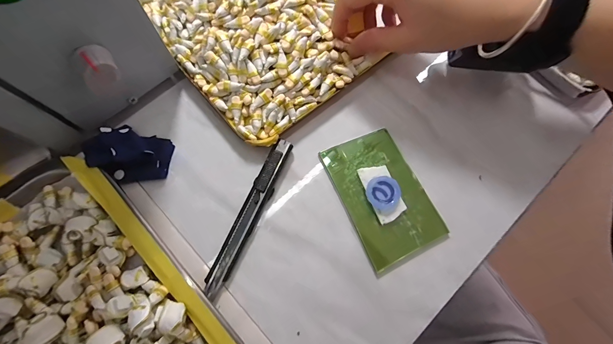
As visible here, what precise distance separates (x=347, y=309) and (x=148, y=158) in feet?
0.62

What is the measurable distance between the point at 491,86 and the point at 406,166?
0.12 m

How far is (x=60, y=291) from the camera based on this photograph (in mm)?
196

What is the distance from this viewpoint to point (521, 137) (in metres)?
0.27

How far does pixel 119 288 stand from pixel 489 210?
0.930ft

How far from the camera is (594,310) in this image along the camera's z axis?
893mm

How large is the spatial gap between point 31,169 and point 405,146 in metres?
0.29

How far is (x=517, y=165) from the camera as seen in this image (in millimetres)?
260

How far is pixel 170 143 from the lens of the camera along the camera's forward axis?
0.24m

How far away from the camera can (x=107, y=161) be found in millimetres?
220

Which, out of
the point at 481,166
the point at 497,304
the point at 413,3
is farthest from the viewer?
the point at 497,304

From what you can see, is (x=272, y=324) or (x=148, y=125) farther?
(x=148, y=125)

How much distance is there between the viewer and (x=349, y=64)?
0.839 ft

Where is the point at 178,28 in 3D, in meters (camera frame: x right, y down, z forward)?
(-0.109, -0.122, 0.252)

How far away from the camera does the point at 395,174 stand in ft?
0.81

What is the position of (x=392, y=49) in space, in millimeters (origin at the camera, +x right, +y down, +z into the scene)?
(69, -98, 236)

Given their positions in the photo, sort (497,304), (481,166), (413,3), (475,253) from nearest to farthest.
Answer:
(413,3)
(475,253)
(481,166)
(497,304)

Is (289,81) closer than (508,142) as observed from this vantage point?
Yes

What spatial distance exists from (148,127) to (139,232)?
0.295ft

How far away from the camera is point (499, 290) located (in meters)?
0.39

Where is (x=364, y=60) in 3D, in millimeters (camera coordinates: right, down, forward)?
(52, -100, 265)

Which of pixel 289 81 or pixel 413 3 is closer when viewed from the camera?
pixel 413 3

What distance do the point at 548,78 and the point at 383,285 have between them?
0.25 metres
